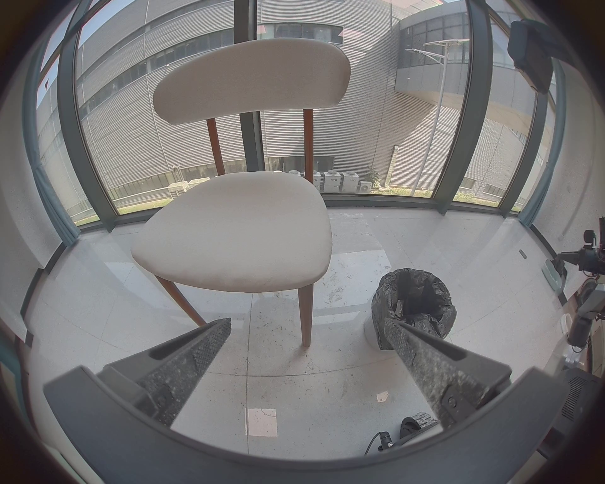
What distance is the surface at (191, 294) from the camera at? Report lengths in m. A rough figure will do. Close to 0.61 metres.
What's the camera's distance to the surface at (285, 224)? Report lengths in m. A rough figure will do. Estimated at 0.26 metres.
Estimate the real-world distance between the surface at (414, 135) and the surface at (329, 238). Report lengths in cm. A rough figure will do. They're about 116 centimetres apart.
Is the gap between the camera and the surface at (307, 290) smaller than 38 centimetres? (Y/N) Y
